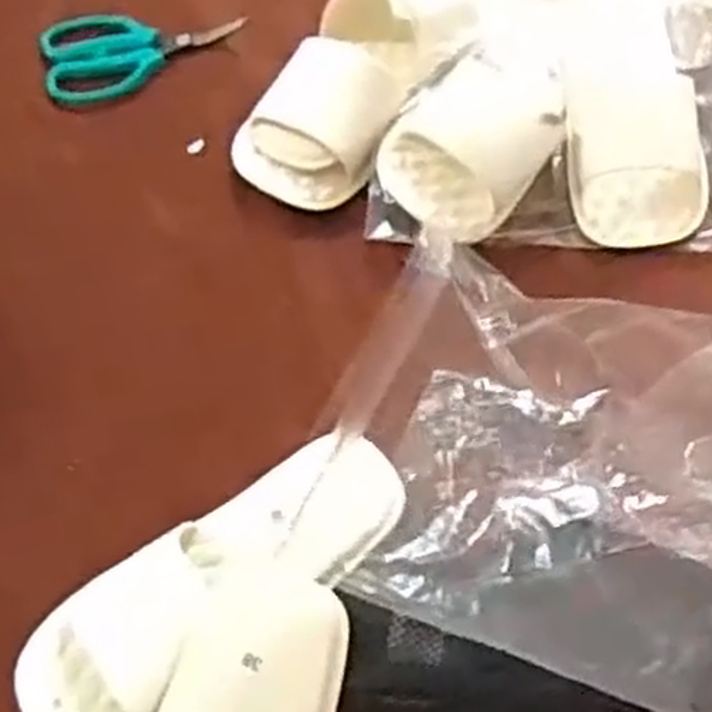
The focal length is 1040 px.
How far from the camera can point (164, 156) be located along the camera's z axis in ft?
2.604

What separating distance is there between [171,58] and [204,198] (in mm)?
132

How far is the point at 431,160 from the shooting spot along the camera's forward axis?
72.4 cm

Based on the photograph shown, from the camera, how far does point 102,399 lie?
0.745 m

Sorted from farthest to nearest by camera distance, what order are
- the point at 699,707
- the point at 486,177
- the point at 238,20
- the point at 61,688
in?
1. the point at 238,20
2. the point at 486,177
3. the point at 61,688
4. the point at 699,707

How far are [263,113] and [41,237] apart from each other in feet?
0.585

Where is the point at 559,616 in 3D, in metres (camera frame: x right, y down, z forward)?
(0.103, 0.131, 0.510)

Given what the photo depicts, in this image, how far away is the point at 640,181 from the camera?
72.8 centimetres

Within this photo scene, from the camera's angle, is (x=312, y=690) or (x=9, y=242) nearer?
(x=312, y=690)

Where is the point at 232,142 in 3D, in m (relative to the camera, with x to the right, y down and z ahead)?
(-0.085, -0.152, 0.774)

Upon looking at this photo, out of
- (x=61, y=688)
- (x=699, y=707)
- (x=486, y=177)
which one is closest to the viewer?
(x=699, y=707)

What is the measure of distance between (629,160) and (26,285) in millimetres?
431

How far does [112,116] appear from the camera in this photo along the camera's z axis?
0.810 metres

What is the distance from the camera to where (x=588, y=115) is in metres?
0.760

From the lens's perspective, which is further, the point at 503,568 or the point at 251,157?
the point at 251,157

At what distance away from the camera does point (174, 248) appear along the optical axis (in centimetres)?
76.8

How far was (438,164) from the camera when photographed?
723 mm

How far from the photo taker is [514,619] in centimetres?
50.6

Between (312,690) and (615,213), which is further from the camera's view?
(615,213)

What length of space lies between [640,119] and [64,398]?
17.78 inches

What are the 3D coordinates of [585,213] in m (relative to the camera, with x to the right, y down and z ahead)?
(0.163, -0.101, 0.732)

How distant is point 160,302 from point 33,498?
0.158 m

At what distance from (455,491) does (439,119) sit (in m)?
0.279
